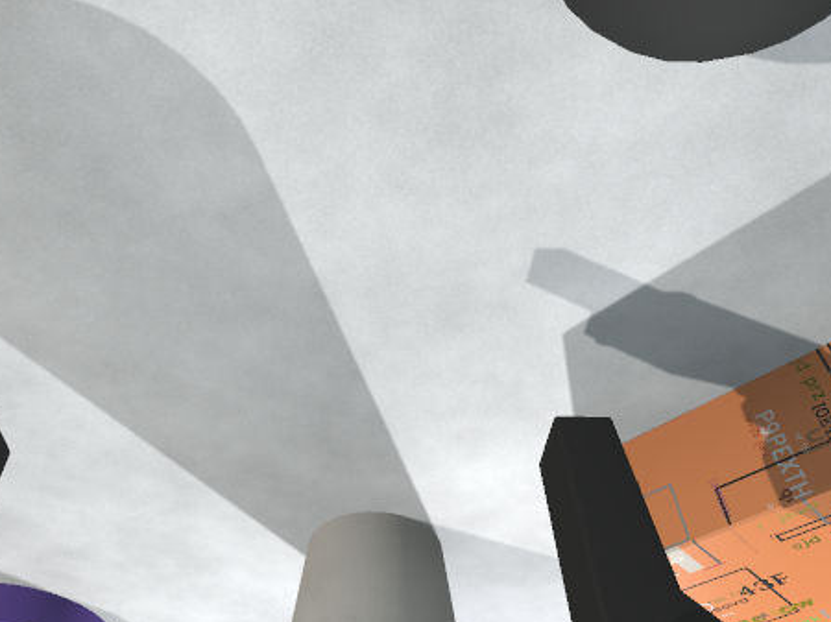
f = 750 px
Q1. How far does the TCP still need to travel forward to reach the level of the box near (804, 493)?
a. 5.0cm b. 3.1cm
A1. a.

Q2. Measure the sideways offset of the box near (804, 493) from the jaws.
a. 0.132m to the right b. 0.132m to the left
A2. a.

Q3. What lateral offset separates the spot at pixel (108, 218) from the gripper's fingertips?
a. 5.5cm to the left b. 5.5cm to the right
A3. a.

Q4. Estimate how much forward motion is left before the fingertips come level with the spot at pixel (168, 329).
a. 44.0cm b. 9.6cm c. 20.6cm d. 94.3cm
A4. b.

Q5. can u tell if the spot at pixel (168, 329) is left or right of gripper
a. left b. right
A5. a.

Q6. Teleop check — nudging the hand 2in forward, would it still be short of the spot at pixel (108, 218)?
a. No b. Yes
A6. b.

